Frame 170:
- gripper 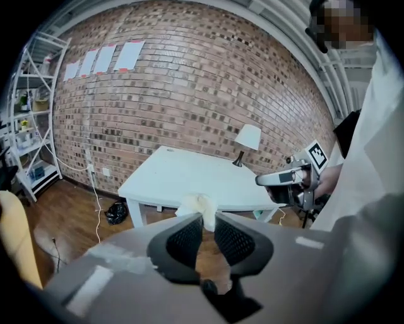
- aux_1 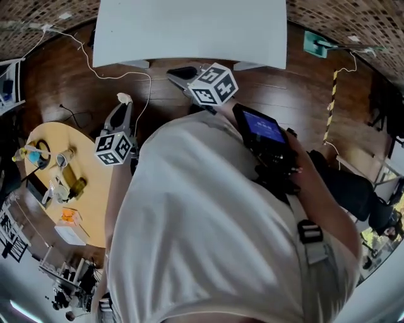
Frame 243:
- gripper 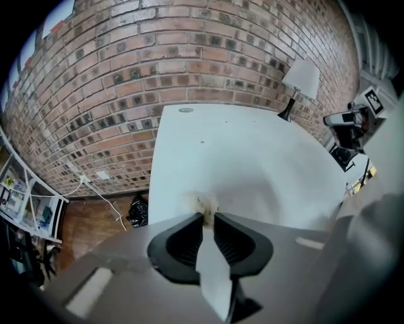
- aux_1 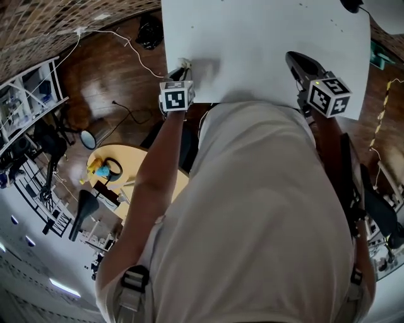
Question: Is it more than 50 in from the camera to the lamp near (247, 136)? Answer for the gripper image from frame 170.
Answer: no

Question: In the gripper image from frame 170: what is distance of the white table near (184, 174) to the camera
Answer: 17.9 in

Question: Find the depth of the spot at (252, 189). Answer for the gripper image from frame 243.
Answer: 5.6 in

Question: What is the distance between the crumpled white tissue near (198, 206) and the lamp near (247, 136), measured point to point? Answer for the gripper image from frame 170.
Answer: 29.0 in

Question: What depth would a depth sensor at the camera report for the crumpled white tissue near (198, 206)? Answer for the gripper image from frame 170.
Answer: 4.4 in

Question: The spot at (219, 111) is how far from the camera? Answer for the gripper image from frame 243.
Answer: 13.9 in

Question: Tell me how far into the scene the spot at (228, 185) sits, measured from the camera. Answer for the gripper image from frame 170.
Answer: 18.7 in

